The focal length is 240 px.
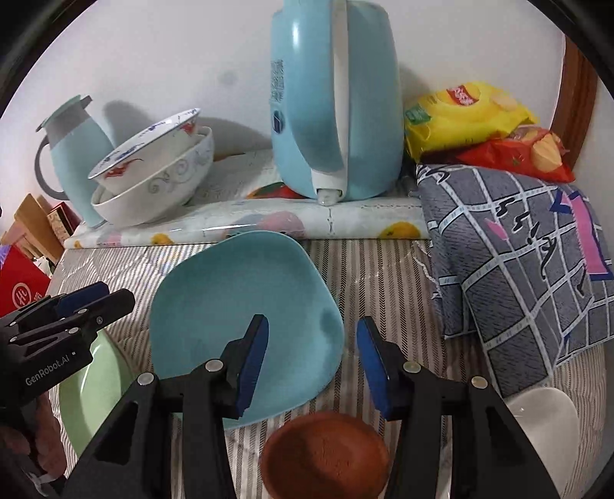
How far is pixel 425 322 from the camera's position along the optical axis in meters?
0.163

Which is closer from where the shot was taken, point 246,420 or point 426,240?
point 246,420

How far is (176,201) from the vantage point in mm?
233

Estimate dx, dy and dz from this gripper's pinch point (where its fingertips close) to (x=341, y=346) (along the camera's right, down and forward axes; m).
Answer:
(0.017, 0.015, 0.007)

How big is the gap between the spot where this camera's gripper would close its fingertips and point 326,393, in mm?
56

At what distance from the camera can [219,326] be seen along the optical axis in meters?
0.172

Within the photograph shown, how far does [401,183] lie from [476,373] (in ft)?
0.676

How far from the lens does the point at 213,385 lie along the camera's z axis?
2.57 inches

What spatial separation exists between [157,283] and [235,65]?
30.3 centimetres

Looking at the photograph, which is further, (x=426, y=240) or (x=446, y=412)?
(x=426, y=240)

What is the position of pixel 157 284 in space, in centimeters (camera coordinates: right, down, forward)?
(-16.4, 2.4, 21.0)

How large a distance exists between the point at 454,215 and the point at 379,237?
7.4cm

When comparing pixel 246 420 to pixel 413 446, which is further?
pixel 246 420

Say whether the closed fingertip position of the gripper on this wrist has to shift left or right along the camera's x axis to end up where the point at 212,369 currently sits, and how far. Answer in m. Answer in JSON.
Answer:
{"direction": "left", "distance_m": 0.036}

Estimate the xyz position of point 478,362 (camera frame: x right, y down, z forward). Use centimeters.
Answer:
(12.8, 7.8, 13.6)

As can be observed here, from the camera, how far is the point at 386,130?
0.183 m

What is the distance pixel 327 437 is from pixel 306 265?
4.65 inches

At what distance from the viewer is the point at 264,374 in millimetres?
148

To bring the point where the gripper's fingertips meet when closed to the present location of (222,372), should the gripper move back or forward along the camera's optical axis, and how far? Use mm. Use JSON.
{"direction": "back", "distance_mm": 59}

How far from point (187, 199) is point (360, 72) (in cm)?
24.2

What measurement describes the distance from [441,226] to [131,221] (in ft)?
1.032

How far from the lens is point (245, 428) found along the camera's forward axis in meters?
0.131

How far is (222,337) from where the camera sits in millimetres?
167

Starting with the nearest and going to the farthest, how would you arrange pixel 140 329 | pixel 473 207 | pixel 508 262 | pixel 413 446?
pixel 413 446 < pixel 508 262 < pixel 473 207 < pixel 140 329

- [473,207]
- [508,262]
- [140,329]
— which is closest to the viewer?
[508,262]

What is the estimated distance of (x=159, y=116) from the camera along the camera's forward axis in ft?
0.926

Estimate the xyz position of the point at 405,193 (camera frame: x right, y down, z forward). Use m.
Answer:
(0.097, -0.071, 0.227)
